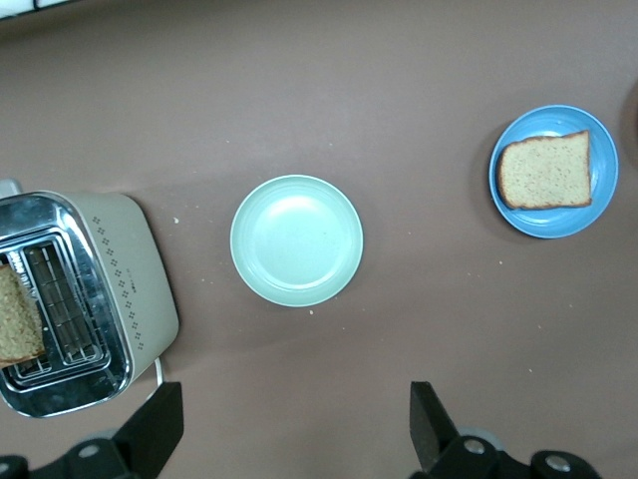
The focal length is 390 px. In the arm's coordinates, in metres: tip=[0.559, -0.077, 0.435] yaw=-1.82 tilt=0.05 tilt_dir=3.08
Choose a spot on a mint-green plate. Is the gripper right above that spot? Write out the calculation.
Mint-green plate: at (296, 239)
Going straight down, the gripper lands at: (313, 244)
Offset right in the picture ~ -0.025 m
Offset up in the picture ~ 0.008 m
Picture right, in the arm's axes = (cos(yaw), sin(yaw)) = (cos(-1.82), sin(-1.82)) = (-0.247, -0.969)
Picture up, in the arm's axes = (-sin(yaw), cos(yaw)) = (0.969, -0.247)
Move = offset right * picture right + offset up * picture up = -0.025 * (-0.247, -0.969) + 0.008 * (0.969, -0.247) = (0.014, 0.022) m
Goal = tip + move = (0.559, -0.077) + (0.014, 0.022) = (0.573, -0.055) m
Distance to move = sqrt(0.014**2 + 0.022**2) = 0.026 m
Lined up (within 0.02 m)? 0.026 >= 0.02, so no
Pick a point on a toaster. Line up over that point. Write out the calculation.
Toaster: at (140, 289)
Going straight down, the gripper lands at: (313, 244)
Offset right in the picture ~ -0.223 m
Offset up in the picture ~ -0.040 m
Picture right, in the arm's axes = (cos(yaw), sin(yaw)) = (cos(-1.82), sin(-1.82)) = (-0.247, -0.969)
Picture up, in the arm's axes = (-sin(yaw), cos(yaw)) = (0.969, -0.247)
Move = offset right * picture right + offset up * picture up = -0.223 * (-0.247, -0.969) + (-0.040) * (0.969, -0.247) = (0.016, 0.226) m
Goal = tip + move = (0.559, -0.077) + (0.016, 0.226) = (0.575, 0.149) m
Distance to move = sqrt(0.016**2 + 0.226**2) = 0.227 m
Lined up to begin with (within 0.02 m)? 0.227 >= 0.02, so no
